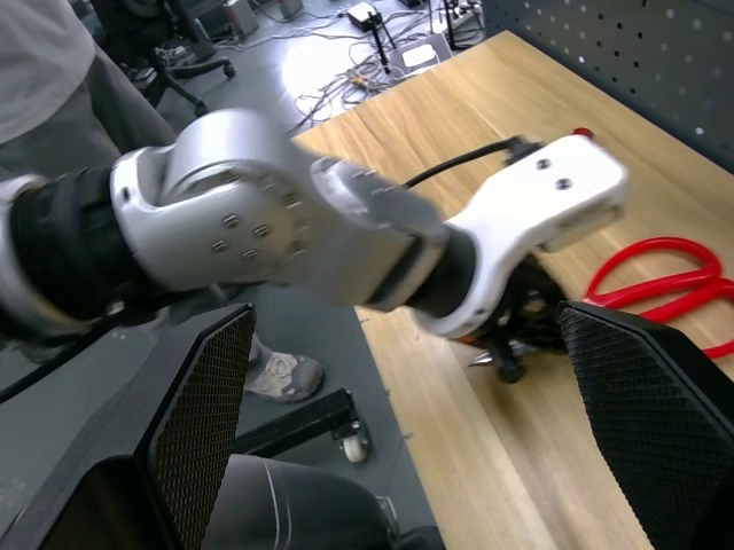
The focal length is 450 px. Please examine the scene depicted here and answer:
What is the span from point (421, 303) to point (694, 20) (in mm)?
270

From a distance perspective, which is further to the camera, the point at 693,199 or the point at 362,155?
the point at 362,155

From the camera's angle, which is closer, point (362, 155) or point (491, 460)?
point (491, 460)

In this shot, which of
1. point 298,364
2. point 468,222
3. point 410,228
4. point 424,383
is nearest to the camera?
point 410,228

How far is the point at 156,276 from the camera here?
173mm

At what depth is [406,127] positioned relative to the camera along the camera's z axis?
0.48m

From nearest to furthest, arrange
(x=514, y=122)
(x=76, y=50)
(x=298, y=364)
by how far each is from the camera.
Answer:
(x=514, y=122)
(x=76, y=50)
(x=298, y=364)

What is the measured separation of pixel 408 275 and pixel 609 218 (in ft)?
0.31

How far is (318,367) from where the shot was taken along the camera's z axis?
111.2 cm

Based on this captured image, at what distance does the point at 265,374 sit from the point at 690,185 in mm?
959

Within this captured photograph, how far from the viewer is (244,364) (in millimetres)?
95

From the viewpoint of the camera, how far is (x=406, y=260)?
19.6cm

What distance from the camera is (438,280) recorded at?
0.21 metres

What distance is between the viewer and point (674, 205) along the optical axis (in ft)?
1.05

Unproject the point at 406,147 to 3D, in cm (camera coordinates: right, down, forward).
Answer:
(4.6, -13.0, 46.1)

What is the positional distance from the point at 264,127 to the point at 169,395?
0.420 ft

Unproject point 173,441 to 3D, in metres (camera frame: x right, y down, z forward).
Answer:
(-0.026, 0.023, 0.063)

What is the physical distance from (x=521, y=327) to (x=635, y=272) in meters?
0.12

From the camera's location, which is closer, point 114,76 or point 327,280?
point 327,280

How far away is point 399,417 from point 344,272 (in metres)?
0.15

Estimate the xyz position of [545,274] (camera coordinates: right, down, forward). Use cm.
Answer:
(9.3, 0.0, 22.9)

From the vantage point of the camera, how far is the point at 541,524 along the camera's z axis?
9.49 inches

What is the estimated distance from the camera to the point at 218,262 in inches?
6.78
